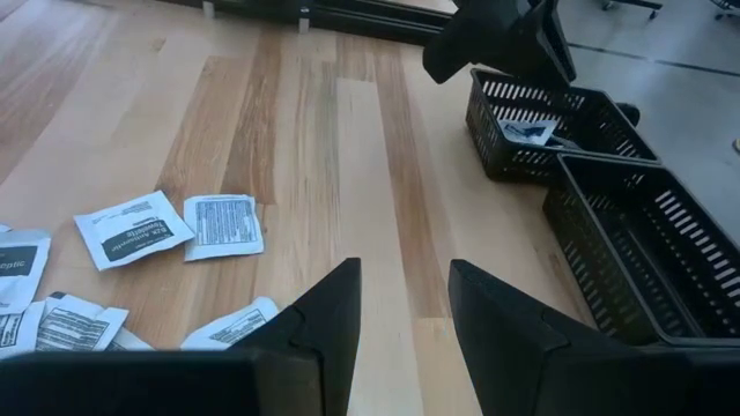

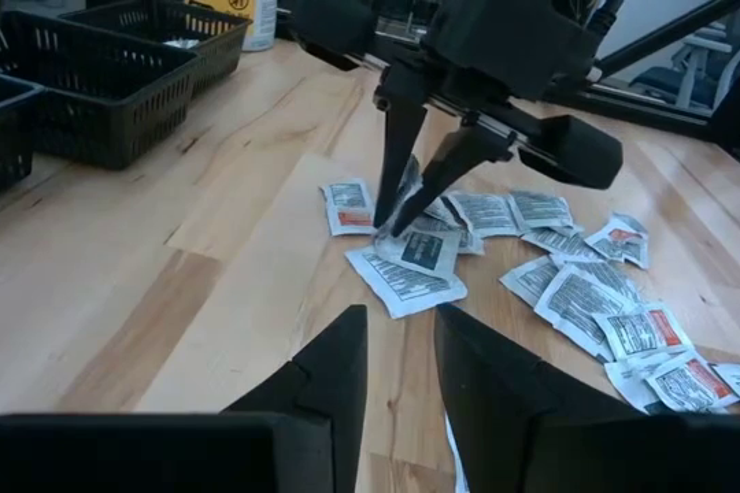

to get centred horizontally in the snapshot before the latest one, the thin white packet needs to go right.
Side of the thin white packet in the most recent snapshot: right.
